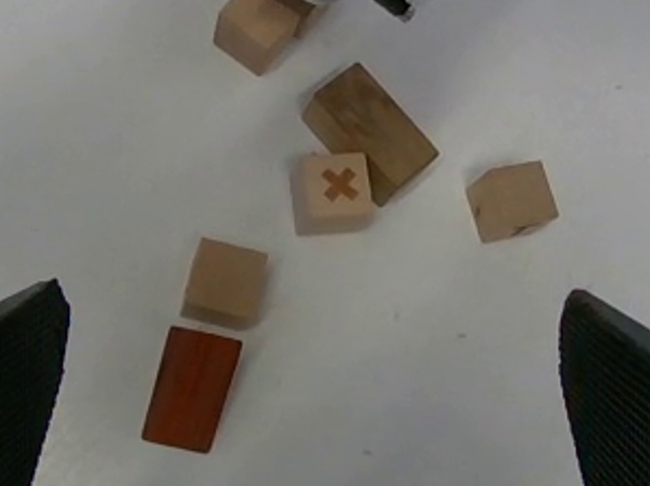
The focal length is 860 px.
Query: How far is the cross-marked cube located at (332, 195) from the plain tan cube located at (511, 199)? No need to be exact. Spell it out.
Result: Nine centimetres
